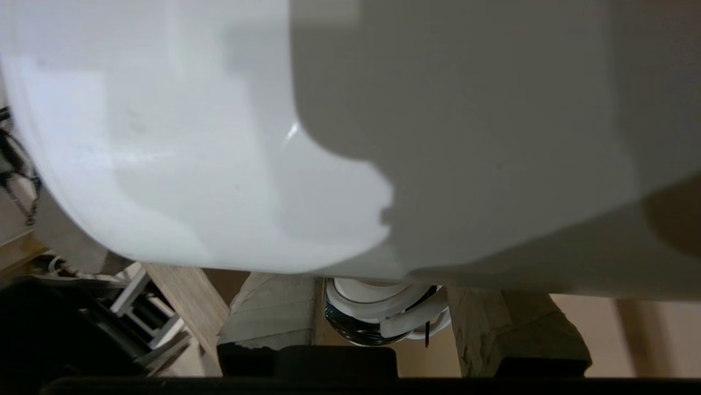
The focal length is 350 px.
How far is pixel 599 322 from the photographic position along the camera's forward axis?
276 millimetres

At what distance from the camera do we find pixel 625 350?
0.906ft

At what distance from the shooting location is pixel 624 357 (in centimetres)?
27.9

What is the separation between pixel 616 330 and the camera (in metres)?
0.274
